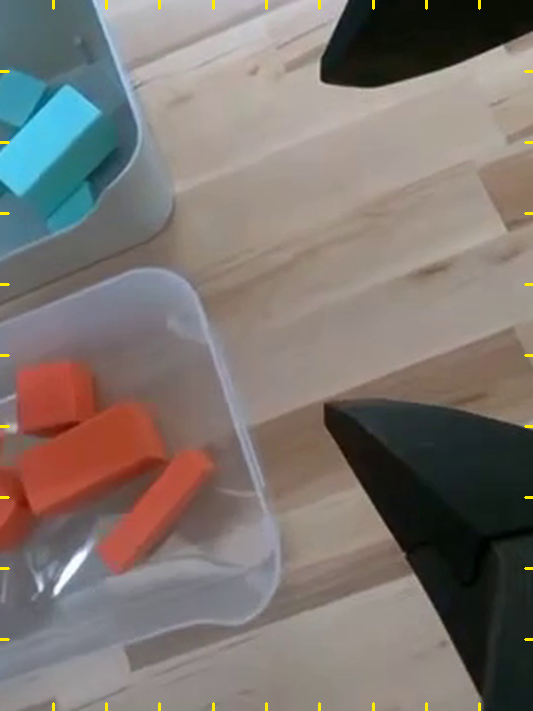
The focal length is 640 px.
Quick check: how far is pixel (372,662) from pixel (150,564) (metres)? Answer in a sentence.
The direct distance between pixel (372,662) and pixel (150,564) works out to 0.112m.
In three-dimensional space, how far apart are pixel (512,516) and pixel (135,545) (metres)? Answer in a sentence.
The distance separating pixel (512,516) and pixel (135,545) is roughly 0.249m.
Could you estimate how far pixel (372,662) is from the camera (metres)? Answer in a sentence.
Relative to the camera, pixel (372,662) sits at a depth of 0.302m.
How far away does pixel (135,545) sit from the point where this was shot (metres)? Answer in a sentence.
From the lens, pixel (135,545) is about 0.290m away.
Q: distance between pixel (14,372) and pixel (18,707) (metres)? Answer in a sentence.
Measured in 3D, the distance from pixel (14,372) to pixel (18,707) is 0.163m.
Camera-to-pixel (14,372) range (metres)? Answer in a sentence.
The distance between the lens and pixel (14,372) is 0.333m.
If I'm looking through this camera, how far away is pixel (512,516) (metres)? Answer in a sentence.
In this image, the depth of pixel (512,516) is roughly 0.065m.
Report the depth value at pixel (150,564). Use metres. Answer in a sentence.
The camera is separated from pixel (150,564) by 0.322m.
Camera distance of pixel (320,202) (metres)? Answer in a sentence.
From the viewpoint of this photo, pixel (320,202) is 0.340m away.
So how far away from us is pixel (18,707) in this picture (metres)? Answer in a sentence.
From the lens, pixel (18,707) is about 0.320m away.
